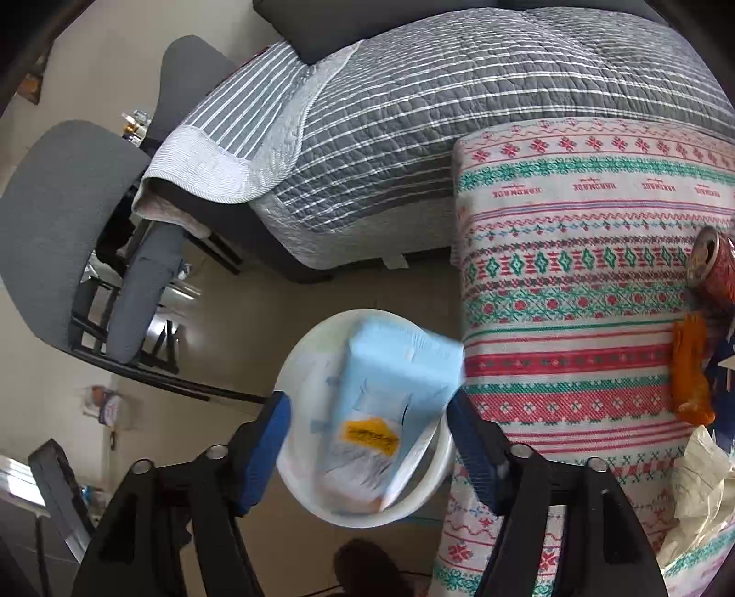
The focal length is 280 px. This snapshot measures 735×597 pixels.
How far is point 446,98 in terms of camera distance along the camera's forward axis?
0.724 ft

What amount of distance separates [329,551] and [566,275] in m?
0.655

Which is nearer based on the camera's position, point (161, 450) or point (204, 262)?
point (161, 450)

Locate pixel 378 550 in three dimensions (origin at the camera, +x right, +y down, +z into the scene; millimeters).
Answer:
(18, 440, 418)

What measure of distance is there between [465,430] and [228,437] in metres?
0.864

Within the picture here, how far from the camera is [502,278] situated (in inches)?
6.89

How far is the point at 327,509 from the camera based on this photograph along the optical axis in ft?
0.650

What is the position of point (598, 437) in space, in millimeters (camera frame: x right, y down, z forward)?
(130, 65, 111)

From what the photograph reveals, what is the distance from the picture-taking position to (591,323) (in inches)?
5.27

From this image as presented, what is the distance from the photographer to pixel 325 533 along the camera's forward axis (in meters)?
0.489

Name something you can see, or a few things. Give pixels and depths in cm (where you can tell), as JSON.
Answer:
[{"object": "red can", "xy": [714, 266]}, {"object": "bin", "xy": [426, 495], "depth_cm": 16.1}, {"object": "orange wrapper", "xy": [689, 367]}, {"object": "patterned table", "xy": [573, 206], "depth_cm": 15.8}, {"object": "light blue milk carton", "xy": [386, 413]}]

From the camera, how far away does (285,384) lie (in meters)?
0.274

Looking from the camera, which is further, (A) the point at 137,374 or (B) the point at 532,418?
(A) the point at 137,374

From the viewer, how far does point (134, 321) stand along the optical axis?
426 millimetres

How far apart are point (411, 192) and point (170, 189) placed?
44.2 centimetres

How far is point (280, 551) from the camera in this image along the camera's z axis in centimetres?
51.8

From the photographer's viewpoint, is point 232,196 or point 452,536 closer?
point 452,536

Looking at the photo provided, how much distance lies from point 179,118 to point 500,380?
2.999 feet
